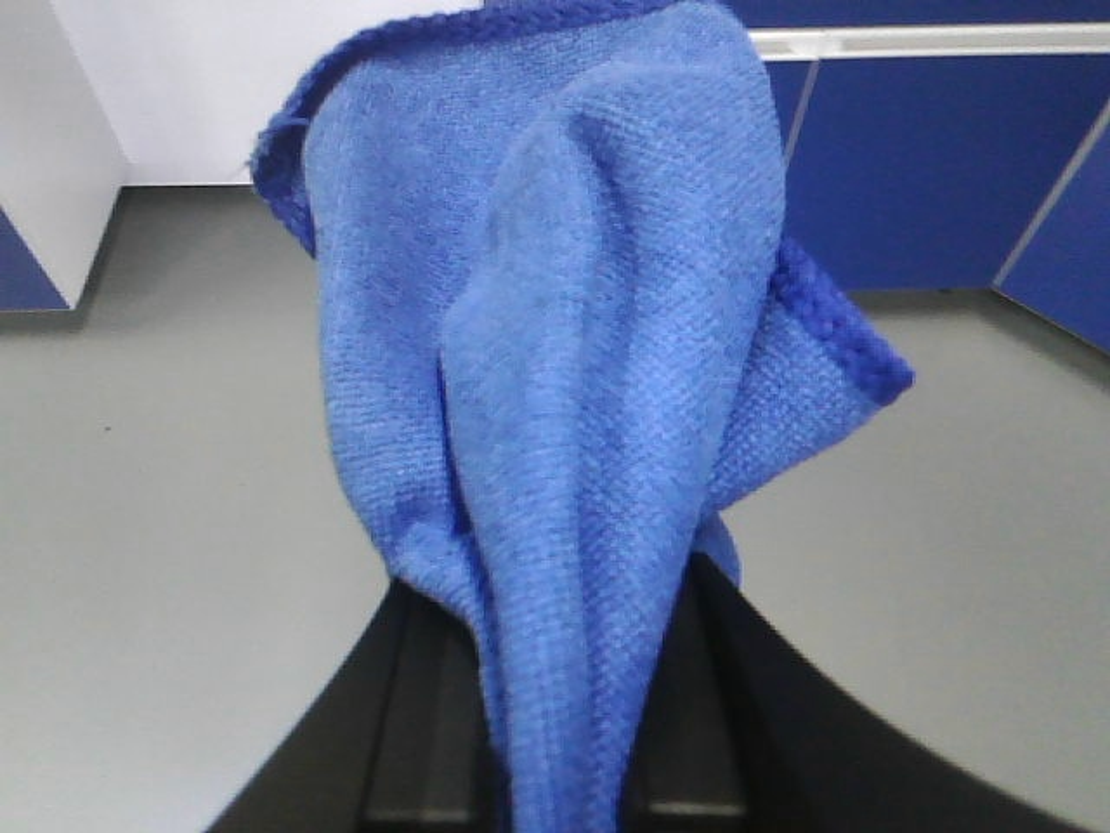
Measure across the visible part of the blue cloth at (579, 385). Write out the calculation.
True size ≈ 7.0 cm
Edges: (349, 498), (818, 270)
Size in the image = √((818 - 349)² + (498 - 270)²) = 521 px
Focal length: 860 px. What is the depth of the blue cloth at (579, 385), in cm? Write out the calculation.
Depth = focal length × true size / size in the image = 860 × 7.0 / 521 = 11.6 cm
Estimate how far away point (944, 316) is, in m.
1.426
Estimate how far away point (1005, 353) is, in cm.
138.3
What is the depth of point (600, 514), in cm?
10.2
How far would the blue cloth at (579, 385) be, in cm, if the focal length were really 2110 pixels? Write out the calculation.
Depth = focal length × true size / size in the image = 2110 × 7.0 / 521 = 28.3 cm
